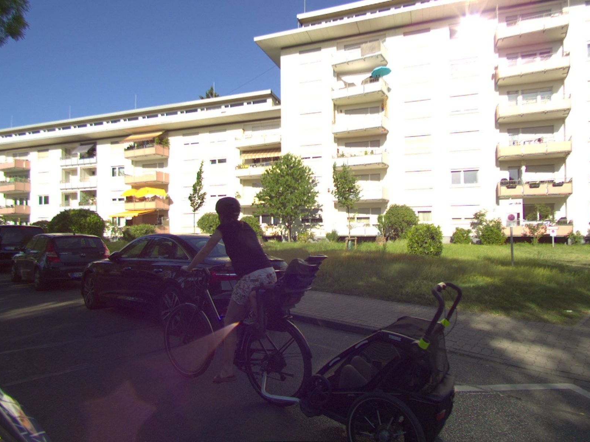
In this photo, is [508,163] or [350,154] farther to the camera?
[350,154]

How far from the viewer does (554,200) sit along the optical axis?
25.8 m

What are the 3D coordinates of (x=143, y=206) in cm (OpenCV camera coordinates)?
(-1595, -146, 3889)

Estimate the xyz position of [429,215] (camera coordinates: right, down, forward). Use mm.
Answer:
(10576, -437, 28775)

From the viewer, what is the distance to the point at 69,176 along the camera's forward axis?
46020 millimetres

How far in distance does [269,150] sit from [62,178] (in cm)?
2818

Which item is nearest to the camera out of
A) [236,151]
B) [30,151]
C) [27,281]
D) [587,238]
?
[27,281]

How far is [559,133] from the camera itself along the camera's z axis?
26098 mm

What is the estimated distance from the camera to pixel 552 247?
24002 mm

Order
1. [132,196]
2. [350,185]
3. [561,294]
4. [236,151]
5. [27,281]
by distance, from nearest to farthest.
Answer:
[561,294] < [27,281] < [350,185] < [236,151] < [132,196]

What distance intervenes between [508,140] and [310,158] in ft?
50.7

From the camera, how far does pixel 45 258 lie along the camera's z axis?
31.1ft

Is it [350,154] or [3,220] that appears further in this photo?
[3,220]

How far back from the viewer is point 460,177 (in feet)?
103

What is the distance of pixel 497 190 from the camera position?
27047 mm

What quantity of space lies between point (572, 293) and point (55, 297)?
1163cm

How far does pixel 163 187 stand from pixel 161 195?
192cm

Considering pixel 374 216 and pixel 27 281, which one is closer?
pixel 27 281

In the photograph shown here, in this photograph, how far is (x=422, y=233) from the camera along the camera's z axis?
14.9 metres

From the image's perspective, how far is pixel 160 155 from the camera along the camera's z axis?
38605 millimetres

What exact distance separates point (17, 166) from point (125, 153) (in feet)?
50.3

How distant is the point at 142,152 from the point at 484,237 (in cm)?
3329

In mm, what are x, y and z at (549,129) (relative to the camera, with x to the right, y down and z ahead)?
(18444, -6449, 26407)
